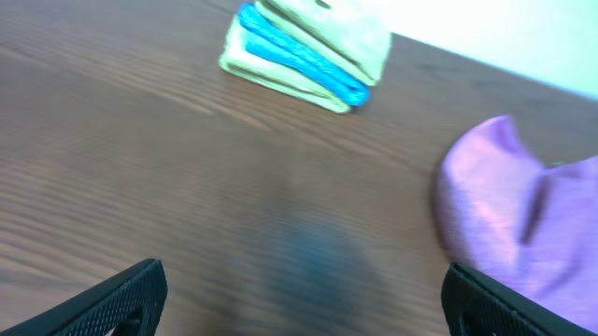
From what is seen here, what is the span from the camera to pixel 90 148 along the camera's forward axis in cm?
25.0

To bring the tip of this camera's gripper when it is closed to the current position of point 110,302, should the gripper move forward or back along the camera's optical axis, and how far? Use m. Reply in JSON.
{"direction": "back", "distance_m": 0.025}

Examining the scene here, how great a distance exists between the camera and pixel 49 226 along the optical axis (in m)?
0.204

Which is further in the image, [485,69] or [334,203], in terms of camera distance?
[485,69]

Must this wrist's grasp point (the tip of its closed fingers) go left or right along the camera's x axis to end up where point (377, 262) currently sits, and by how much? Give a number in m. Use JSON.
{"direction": "right", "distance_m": 0.063}

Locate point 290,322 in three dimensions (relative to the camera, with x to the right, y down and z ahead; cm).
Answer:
(-0.7, 10.3, 20.2)

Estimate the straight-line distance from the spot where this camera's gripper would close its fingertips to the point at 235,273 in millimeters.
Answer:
134

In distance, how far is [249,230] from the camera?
0.781ft

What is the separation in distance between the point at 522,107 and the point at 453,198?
338 mm

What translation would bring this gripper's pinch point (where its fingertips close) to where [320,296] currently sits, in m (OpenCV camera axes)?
(0.015, 0.058, 0.123)

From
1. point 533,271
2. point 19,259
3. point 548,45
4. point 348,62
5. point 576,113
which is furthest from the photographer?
point 548,45

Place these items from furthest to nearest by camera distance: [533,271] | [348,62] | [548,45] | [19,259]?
[548,45]
[348,62]
[533,271]
[19,259]

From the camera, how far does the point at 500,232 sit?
0.240m

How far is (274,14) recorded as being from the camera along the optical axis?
0.304 meters

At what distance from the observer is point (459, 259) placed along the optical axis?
0.852ft

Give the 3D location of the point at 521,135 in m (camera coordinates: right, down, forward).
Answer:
(0.317, -0.047, 0.432)

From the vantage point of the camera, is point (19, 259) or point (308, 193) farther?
point (308, 193)

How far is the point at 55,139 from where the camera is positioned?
248 millimetres

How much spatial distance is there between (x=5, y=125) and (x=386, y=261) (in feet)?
1.085

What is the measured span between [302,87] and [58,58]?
0.253 m

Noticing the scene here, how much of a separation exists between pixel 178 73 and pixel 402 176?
269 mm

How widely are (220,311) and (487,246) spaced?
0.671ft

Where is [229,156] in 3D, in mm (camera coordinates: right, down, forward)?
(-66, -11, 280)

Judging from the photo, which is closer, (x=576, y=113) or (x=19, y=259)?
(x=19, y=259)

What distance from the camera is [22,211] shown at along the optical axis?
0.206 m

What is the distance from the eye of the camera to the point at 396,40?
1.767ft

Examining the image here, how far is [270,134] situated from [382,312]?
18.9cm
